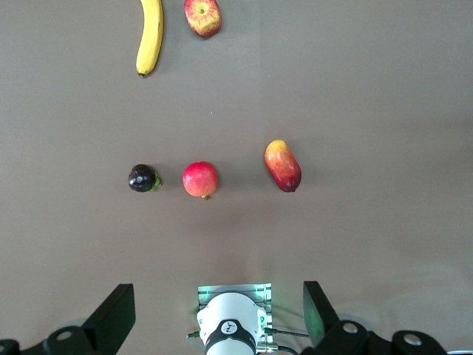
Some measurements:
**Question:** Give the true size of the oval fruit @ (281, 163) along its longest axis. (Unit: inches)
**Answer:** about 4.5 in

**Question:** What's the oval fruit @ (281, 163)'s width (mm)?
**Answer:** about 59 mm

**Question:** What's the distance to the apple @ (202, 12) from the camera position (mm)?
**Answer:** about 543 mm

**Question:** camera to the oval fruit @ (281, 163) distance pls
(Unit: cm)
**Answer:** about 61.6 cm

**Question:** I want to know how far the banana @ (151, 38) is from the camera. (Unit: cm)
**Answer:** about 55.4 cm

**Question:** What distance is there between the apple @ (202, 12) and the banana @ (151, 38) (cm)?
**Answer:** about 11.0 cm

